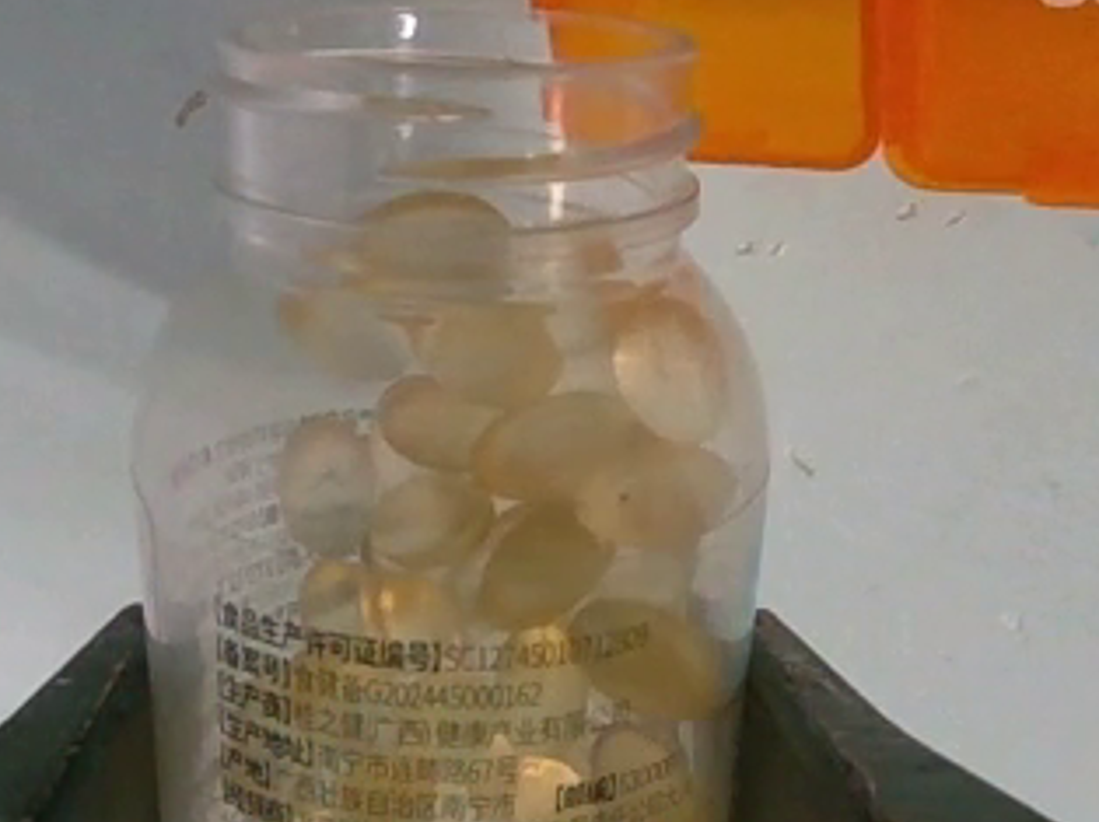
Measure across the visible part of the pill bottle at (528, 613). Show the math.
Actual size ≈ 4.6 cm
Opposite edges: (148, 613), (750, 613)
Size in the image = 750 - 148 = 602 px
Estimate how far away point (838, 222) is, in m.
0.156
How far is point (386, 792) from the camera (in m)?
0.107
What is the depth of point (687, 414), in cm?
10.9
